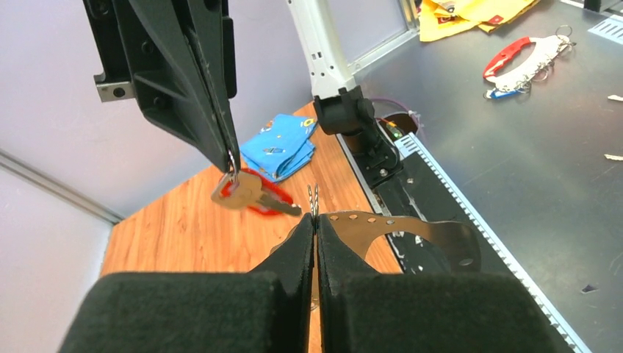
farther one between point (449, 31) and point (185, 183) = point (185, 183)
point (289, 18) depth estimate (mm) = 721
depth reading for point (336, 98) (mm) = 505
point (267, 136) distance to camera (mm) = 779
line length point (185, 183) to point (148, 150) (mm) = 131
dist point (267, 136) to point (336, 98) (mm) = 315
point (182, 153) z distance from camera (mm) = 889
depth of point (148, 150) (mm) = 857
